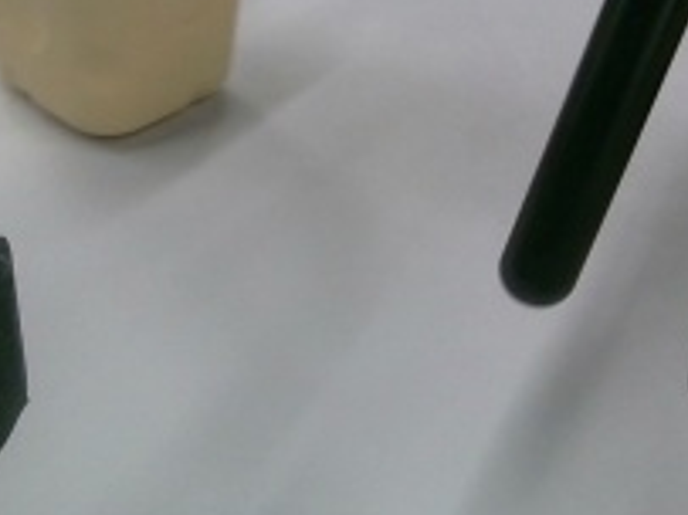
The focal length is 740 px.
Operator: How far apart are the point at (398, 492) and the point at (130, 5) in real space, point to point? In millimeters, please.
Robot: 175
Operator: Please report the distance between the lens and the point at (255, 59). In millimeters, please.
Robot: 349
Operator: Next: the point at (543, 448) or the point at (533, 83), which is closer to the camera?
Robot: point at (543, 448)
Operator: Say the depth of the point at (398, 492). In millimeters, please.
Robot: 200
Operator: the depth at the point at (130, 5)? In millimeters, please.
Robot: 239
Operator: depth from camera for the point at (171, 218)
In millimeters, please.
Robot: 257
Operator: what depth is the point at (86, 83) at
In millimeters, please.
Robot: 255
